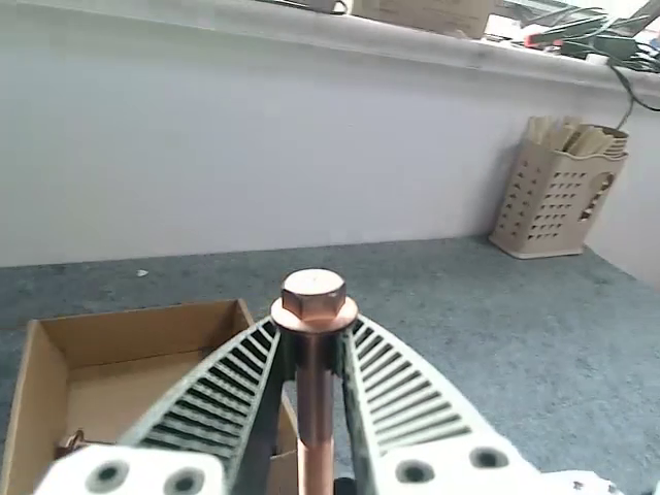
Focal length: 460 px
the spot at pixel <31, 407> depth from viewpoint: 268 mm
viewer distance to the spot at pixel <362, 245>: 616 mm
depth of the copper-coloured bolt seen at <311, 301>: 113 mm
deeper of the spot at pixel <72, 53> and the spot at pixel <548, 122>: the spot at pixel <548, 122>
